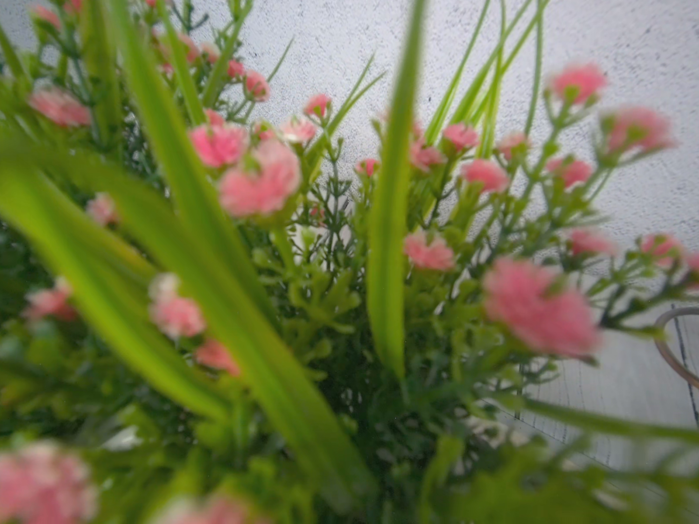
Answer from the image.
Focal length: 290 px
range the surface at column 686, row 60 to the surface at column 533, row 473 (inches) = 11.0
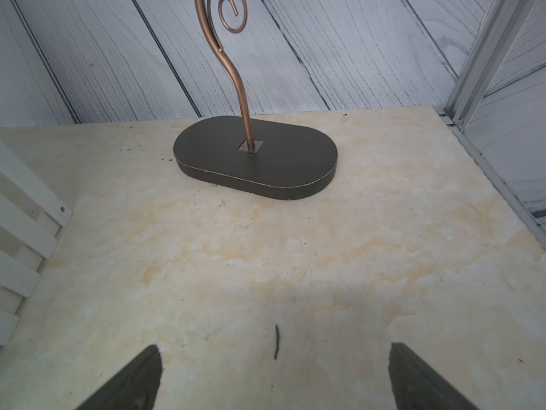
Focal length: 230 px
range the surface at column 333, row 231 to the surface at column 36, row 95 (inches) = 20.4
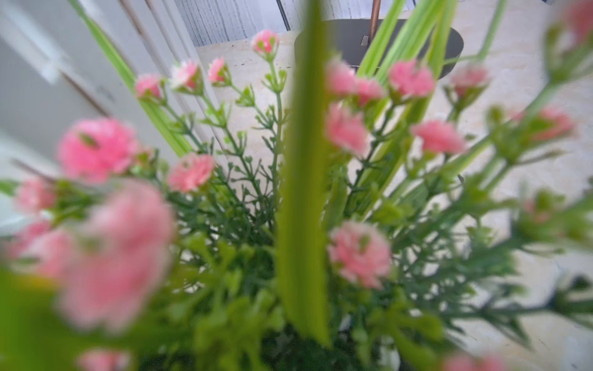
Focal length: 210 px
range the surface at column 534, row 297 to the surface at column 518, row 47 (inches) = 11.2
